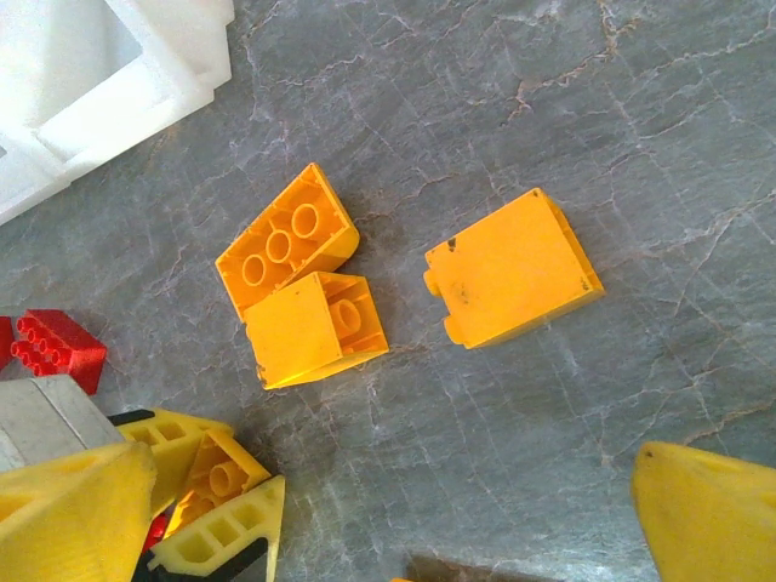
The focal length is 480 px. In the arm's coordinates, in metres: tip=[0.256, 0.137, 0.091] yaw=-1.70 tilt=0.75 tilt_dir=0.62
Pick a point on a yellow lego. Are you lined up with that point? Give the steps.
Yellow lego: at (513, 272)
Going straight down, the gripper lands at: (516, 405)
Gap right in the picture ~ 0.010 m
Gap up in the picture ~ 0.042 m
Picture right, in the arm's axes = (cos(yaw), sin(yaw)) = (cos(-1.70), sin(-1.70)) = (-0.129, -0.992)
Picture up, in the arm's axes = (-sin(yaw), cos(yaw)) = (0.992, -0.129)
Move = gap right * picture right + gap up * picture up = 0.010 * (-0.129, -0.992) + 0.042 * (0.992, -0.129) = (0.040, -0.015) m
New position = tip + move = (0.256, 0.137) + (0.040, -0.015) = (0.296, 0.122) m
Distance to move = sqrt(0.040**2 + (-0.015)**2) = 0.043 m
Lined up (within 0.02 m)? 0.043 >= 0.02, so no
